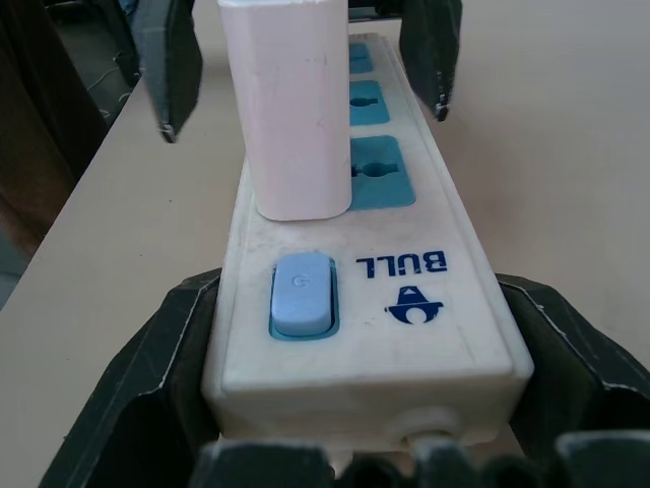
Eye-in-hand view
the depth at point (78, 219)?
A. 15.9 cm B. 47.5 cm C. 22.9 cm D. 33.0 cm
A
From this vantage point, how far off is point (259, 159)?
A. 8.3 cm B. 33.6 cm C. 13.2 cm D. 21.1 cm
A
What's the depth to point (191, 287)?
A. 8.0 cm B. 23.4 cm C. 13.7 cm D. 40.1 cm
A
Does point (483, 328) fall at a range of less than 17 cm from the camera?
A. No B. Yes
B
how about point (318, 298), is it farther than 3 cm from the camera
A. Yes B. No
A
